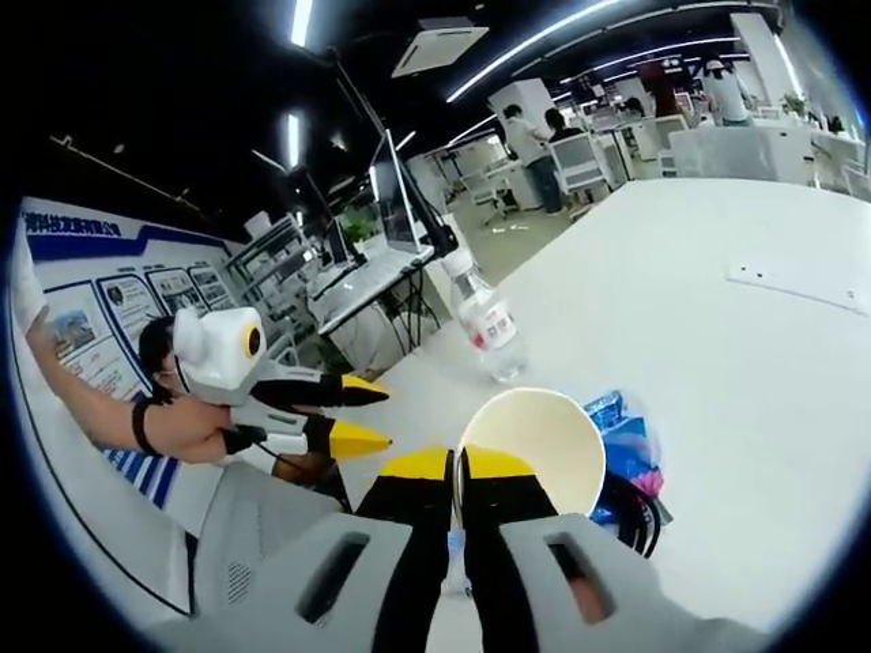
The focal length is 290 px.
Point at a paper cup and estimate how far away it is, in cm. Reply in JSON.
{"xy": [534, 425], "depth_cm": 11.6}
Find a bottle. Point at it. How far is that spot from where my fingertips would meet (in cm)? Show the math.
Where the fingertips would meet: at (473, 435), depth ≈ 12.8 cm
Bottle: at (482, 312), depth ≈ 31.0 cm
Ahead = object depth - fingertip depth = 31.0 - 12.8 = 18.2 cm
Right of the fingertips ≈ 2.5 cm
Down from the fingertips ≈ -6.2 cm
Distance = √(ahead² + right² + down²) = √(18.2² + 2.5² + (-6.2)²) = 19.4 cm
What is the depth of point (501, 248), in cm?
324.6
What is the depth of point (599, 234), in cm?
59.2
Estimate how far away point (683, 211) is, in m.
0.478
